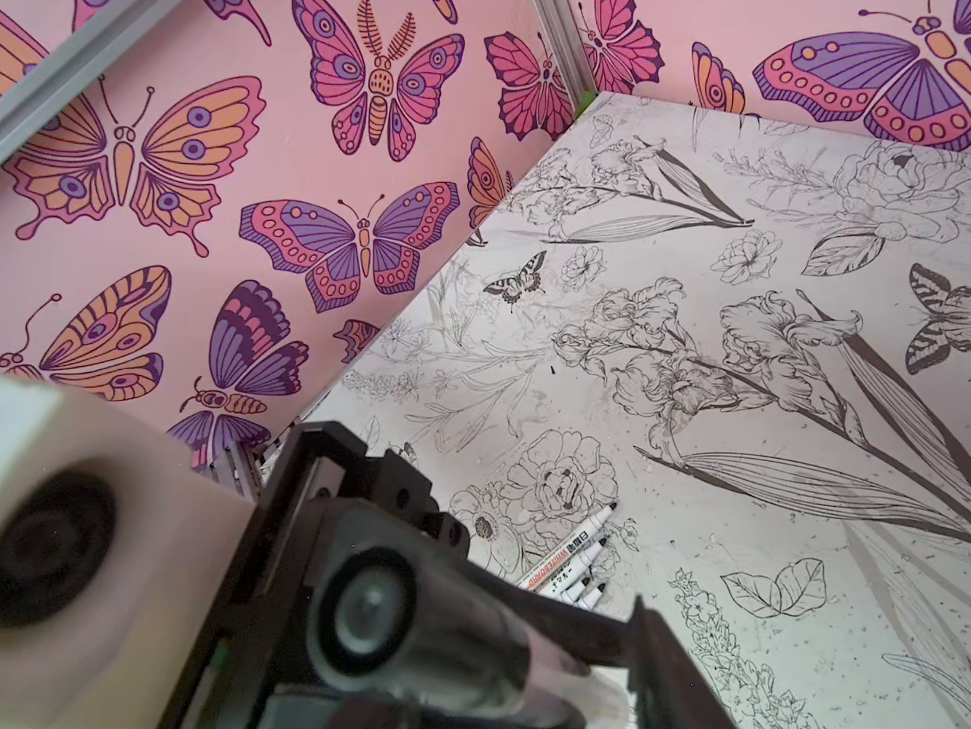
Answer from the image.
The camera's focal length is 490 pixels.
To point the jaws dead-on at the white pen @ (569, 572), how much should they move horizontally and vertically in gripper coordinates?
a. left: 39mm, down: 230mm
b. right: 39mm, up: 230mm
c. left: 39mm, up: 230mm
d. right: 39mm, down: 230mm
d
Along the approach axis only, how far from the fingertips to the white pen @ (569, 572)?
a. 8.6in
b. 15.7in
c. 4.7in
a
